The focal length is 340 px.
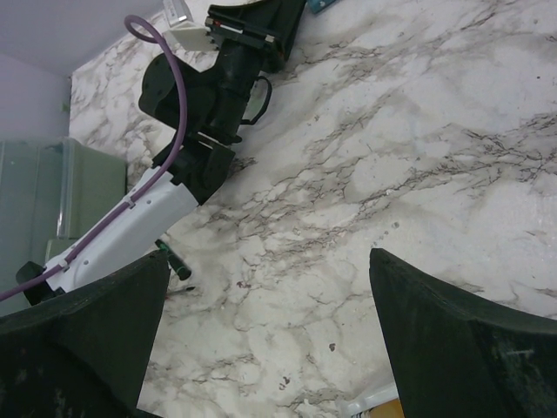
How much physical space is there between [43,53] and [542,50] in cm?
91.8

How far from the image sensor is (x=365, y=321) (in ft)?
1.224

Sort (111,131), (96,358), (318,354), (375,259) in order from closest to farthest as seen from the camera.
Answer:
(96,358) → (375,259) → (318,354) → (111,131)

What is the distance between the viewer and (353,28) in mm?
415

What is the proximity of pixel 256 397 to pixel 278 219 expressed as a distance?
23.2 centimetres

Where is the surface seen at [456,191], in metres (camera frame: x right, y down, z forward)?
(0.173, -0.020, 0.336)

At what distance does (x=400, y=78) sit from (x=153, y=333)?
363 millimetres

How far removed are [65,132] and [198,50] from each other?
1.788 ft

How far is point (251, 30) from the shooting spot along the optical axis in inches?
15.70

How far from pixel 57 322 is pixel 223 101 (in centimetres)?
36.9

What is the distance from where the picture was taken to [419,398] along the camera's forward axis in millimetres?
95

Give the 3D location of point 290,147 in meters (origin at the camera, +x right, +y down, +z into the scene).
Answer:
(0.012, -0.084, 0.449)

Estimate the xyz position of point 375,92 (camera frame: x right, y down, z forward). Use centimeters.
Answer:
(10.9, -13.7, 39.2)

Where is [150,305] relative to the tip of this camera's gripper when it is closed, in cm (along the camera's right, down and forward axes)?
(-4.3, 1.6, -2.1)

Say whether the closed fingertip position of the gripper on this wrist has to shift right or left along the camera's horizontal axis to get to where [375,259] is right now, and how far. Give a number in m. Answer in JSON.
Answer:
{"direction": "right", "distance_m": 0.044}

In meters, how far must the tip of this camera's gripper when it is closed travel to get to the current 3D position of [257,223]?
0.318

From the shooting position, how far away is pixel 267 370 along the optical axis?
0.435 m

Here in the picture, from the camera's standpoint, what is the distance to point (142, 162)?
0.625 m

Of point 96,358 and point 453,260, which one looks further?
point 453,260

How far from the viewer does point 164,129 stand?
598mm

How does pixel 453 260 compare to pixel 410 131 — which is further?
pixel 410 131

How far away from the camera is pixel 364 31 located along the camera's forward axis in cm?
40.7

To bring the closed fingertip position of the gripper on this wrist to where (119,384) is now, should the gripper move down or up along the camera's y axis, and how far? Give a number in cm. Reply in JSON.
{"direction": "down", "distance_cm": 3.4}

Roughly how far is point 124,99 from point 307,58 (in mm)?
420

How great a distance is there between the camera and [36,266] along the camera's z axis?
0.382 metres

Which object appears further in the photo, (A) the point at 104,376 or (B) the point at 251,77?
(B) the point at 251,77

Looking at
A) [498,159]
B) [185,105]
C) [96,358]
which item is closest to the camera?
[96,358]
